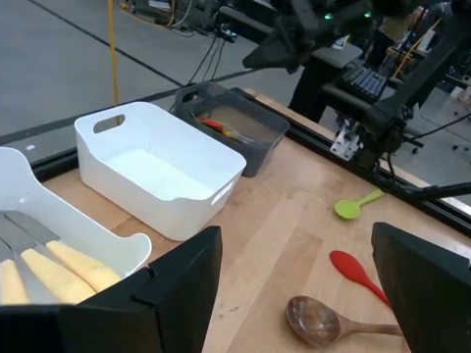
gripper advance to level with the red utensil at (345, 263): 12.1 inches
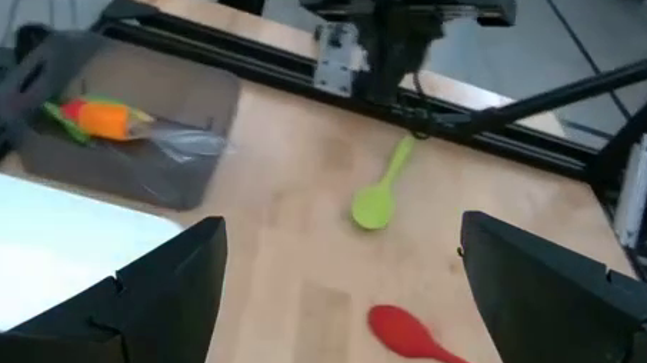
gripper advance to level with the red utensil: 9.2 inches
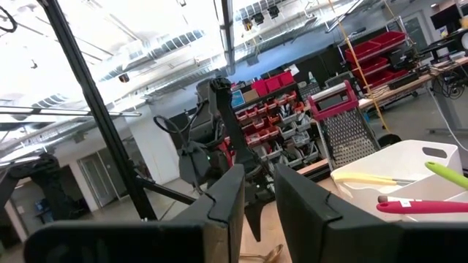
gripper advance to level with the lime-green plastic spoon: 8.9 inches
